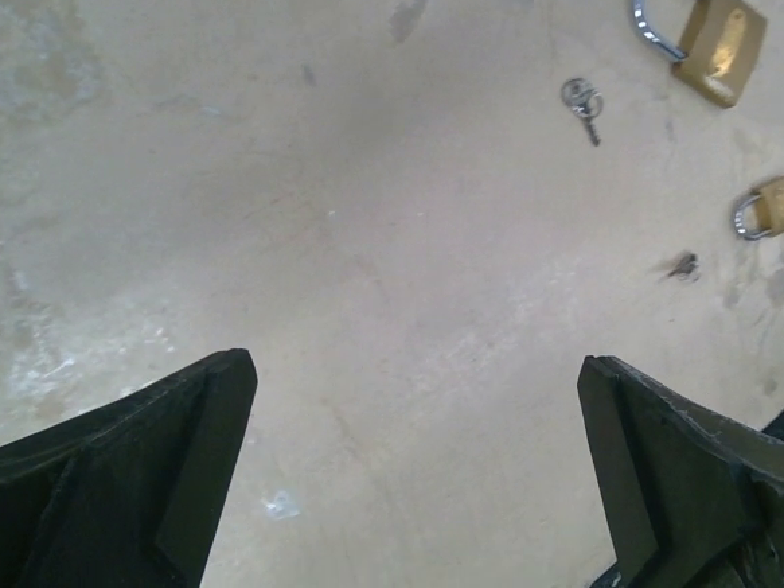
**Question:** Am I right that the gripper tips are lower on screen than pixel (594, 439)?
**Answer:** No.

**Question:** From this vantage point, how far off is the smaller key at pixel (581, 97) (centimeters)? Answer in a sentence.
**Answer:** The image puts the smaller key at pixel (581, 97) at a depth of 36.4cm.

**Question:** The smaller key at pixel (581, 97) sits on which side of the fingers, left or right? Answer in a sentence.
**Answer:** The smaller key at pixel (581, 97) lies to the gripper's right.

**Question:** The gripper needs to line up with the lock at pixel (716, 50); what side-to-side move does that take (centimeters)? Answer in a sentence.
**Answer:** Measured left/right from the fingertips, the lock at pixel (716, 50) sits 18.5cm right.

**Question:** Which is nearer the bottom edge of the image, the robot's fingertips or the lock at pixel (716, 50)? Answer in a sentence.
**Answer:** The robot's fingertips are nearer the bottom of the image than the lock at pixel (716, 50).

